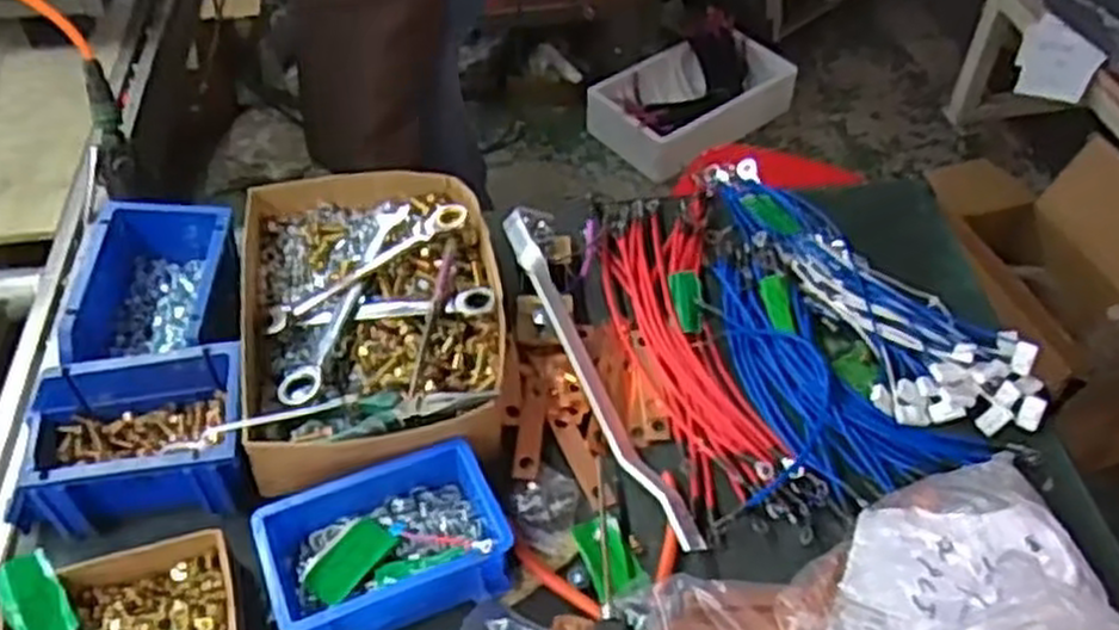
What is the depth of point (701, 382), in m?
0.75
